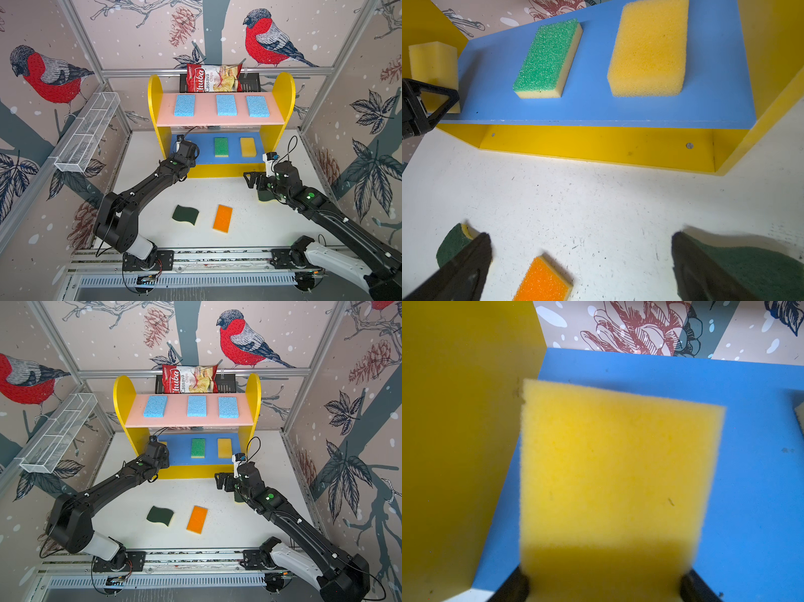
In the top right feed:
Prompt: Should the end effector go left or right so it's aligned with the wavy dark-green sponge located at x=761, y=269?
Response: Relative to the end effector, the wavy dark-green sponge located at x=761, y=269 falls on the right.

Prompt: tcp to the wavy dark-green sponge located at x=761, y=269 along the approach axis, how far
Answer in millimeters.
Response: Along the tool axis, the wavy dark-green sponge located at x=761, y=269 sits beyond the tool tip by 48 mm.

